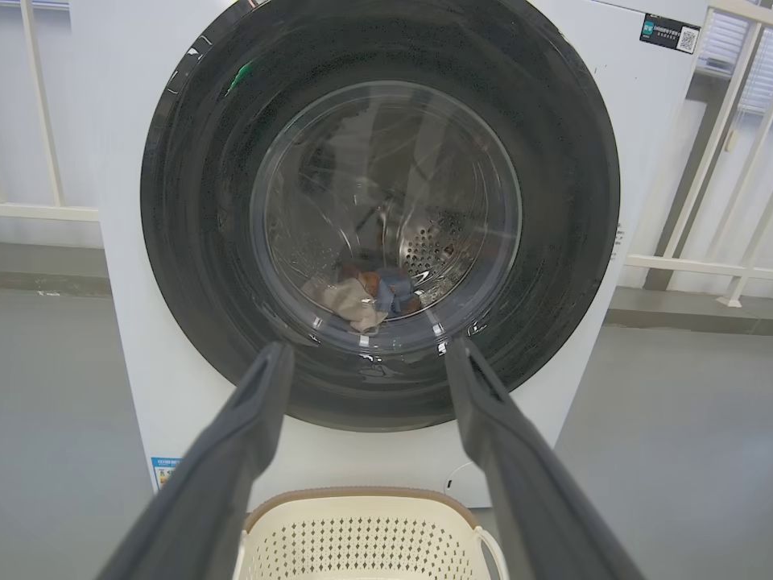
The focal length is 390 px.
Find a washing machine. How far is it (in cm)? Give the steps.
Location: (376, 158)
Endpoints: (105, 253), (624, 253)
Span in pixels = 624 - 105 = 519 px
True span ≈ 55.5 cm
Distance from the camera = focal length · true span / span in pixels = 390 · 55.5 / 519 = 41.7 cm
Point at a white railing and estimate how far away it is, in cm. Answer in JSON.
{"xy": [752, 268], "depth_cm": 114.0}
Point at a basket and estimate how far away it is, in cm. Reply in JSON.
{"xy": [340, 532], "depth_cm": 48.8}
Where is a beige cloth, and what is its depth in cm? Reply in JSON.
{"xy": [347, 303], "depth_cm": 49.0}
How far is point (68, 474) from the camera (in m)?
0.581
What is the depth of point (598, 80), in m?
0.371
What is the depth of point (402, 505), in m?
0.485
